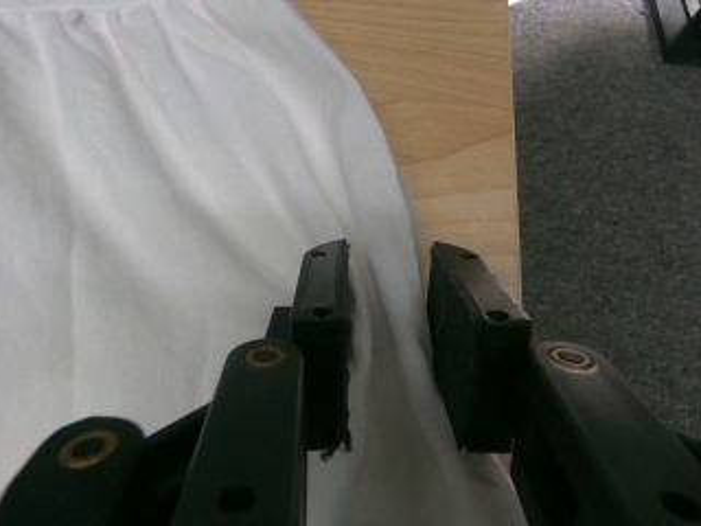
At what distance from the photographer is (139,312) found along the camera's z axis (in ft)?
0.336

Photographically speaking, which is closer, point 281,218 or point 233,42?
point 281,218

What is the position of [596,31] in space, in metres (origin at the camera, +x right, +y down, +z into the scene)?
(0.563, -0.529, 1.092)

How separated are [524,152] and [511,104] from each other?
847 mm

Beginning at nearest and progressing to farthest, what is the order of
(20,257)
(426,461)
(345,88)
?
(426,461) < (20,257) < (345,88)

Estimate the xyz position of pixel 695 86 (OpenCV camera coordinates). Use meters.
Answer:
(0.728, -0.373, 1.011)

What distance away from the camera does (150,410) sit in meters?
0.095

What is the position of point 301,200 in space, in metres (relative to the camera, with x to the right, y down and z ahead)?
(-0.012, -0.015, 0.115)

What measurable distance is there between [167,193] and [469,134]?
0.288 ft

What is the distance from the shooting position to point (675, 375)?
0.730 meters

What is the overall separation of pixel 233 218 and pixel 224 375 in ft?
0.188

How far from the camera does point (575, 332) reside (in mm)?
762

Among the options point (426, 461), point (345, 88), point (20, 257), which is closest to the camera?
point (426, 461)

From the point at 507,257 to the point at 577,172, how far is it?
887 mm

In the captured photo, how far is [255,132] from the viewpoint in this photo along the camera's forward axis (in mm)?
129

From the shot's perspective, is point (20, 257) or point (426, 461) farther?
point (20, 257)

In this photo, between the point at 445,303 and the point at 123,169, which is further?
the point at 123,169

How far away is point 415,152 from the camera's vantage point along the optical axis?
0.139m

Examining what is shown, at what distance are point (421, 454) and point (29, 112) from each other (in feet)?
0.463

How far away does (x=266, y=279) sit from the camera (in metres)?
0.105

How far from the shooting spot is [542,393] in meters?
0.066

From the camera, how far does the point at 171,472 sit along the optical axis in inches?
2.36

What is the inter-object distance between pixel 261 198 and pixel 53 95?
0.079 meters
